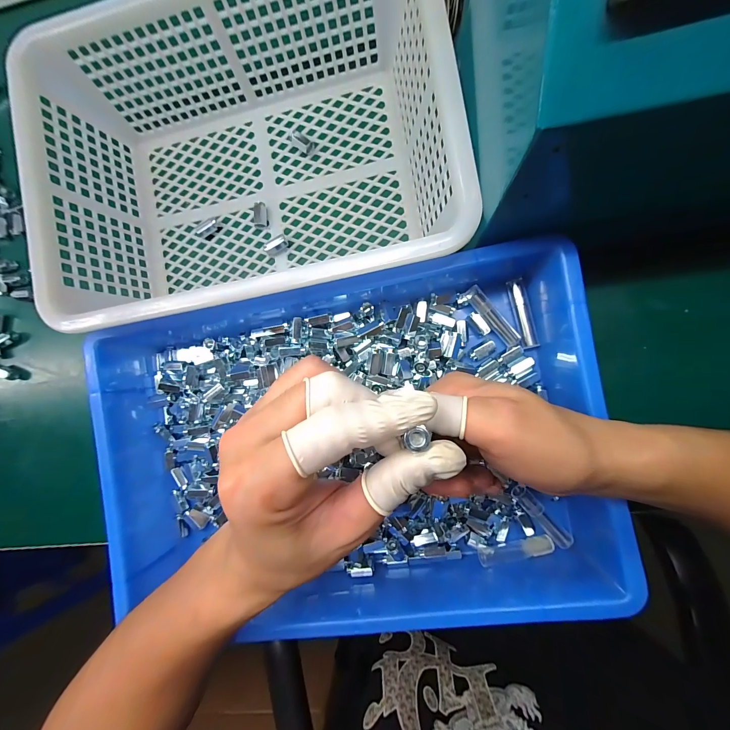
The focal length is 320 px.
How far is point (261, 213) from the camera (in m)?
0.292
